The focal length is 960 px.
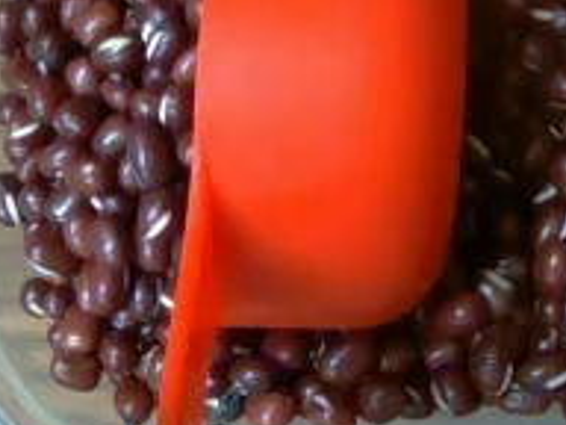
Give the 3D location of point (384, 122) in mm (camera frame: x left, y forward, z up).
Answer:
(-10, 98, 9)

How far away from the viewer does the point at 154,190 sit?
12.6cm

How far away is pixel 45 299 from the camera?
0.138 meters

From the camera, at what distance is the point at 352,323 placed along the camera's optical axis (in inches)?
4.41

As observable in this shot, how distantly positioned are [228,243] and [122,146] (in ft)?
0.112

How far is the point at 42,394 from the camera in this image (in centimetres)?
13.7

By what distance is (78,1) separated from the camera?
13.2cm

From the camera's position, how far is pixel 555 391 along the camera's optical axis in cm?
12.5

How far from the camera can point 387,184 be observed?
0.100m

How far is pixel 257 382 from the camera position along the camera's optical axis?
5.04 inches

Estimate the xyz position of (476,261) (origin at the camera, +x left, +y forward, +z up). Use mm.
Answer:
(-24, 126, -6)

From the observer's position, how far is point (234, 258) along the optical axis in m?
0.101

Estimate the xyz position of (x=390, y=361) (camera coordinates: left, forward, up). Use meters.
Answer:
(-0.013, 0.126, -0.019)
